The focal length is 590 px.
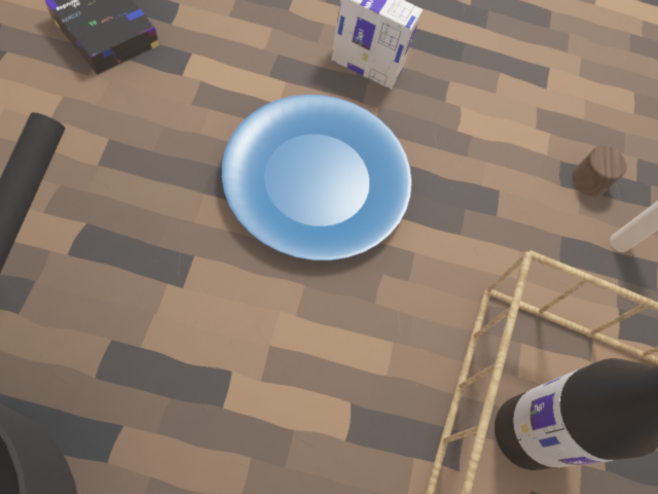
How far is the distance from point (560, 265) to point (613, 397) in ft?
0.43

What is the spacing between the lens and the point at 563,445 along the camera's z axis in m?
0.38

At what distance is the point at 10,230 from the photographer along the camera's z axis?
1.215ft

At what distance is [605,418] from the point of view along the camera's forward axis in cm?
33.8

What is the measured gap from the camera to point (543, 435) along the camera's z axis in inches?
15.79

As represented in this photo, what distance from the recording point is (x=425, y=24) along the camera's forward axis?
651 millimetres

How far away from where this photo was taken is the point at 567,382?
380 millimetres

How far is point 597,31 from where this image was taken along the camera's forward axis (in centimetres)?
67.9

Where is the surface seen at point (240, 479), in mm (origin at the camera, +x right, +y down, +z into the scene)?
(-66, 174, 444)

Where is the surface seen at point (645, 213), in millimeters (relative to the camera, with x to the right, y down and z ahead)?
(282, -30, 515)

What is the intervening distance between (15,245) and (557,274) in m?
0.48

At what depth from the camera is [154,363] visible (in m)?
0.47

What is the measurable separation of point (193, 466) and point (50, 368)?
13.4 cm

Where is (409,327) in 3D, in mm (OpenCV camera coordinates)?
(70, 70, 507)

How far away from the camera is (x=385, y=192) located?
1.791 feet
